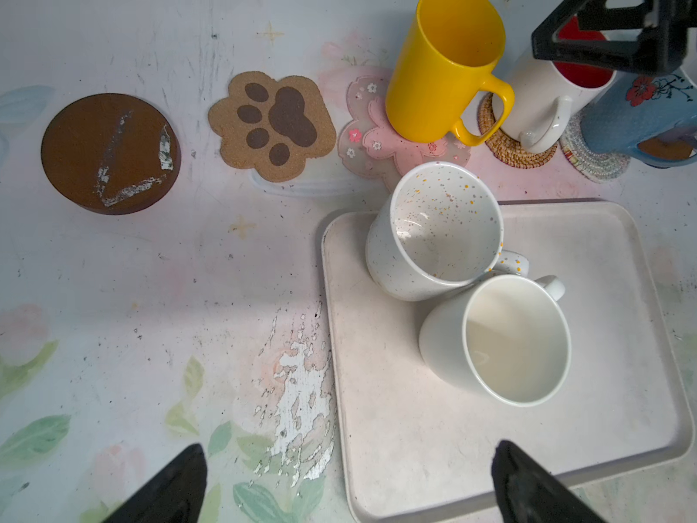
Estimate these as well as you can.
The distance from the surface at (x=615, y=294) to the surface at (x=5, y=212) is 61.0 cm.
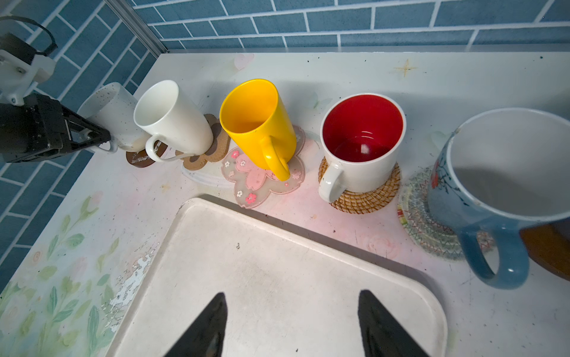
The distance from the surface at (x=210, y=238) to the surface at (x=298, y=280) is 15.3 cm.
